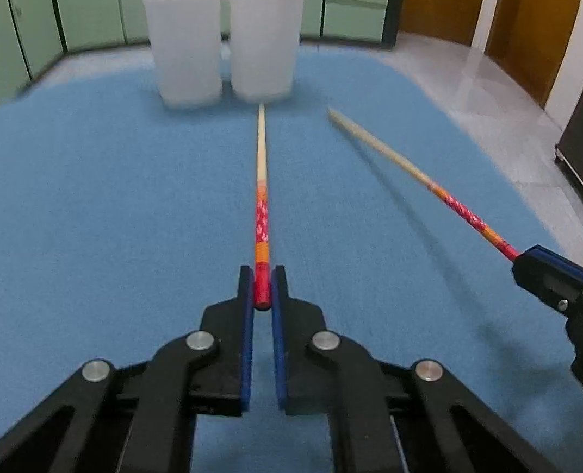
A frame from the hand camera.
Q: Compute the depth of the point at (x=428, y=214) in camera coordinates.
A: About 0.238 m.
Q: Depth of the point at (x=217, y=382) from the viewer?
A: About 0.068 m.
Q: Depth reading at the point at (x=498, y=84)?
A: About 1.710 m.
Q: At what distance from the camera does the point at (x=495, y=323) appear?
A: About 0.183 m.
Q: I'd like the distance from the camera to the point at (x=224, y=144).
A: About 0.270 m.
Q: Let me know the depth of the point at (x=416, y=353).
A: About 0.172 m.
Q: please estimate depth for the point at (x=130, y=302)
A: About 0.176 m.
